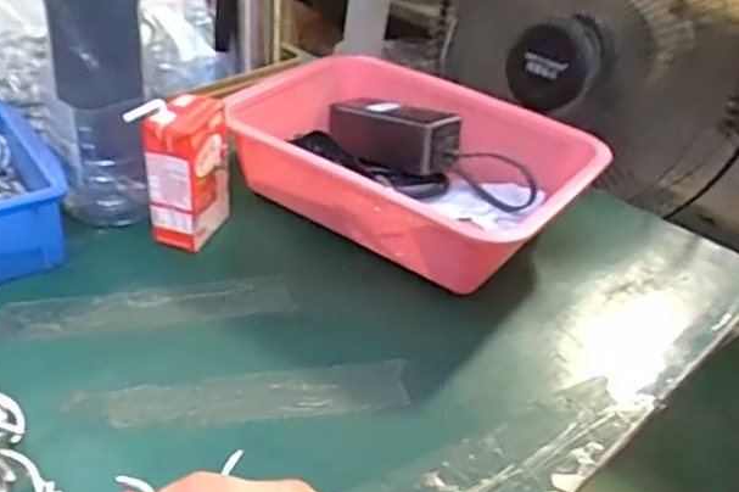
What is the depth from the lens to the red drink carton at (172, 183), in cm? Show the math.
Opposite edges: (159, 99), (198, 252)
Real size across the view ~ 12.9 cm
Apparent size = sqrt((198 - 159)**2 + (252 - 99)**2) = 158 px
Focal length ~ 680 px
Distance from the camera = focal length * real size / apparent size = 680 * 12.9 / 158 = 55.5 cm
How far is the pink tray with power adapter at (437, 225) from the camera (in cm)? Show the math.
Opposite edges: (227, 98), (550, 223)
Real size across the view ~ 31.5 cm
Apparent size = sqrt((550 - 227)**2 + (223 - 98)**2) = 346 px
Distance from the camera = focal length * real size / apparent size = 680 * 31.5 / 346 = 61.9 cm
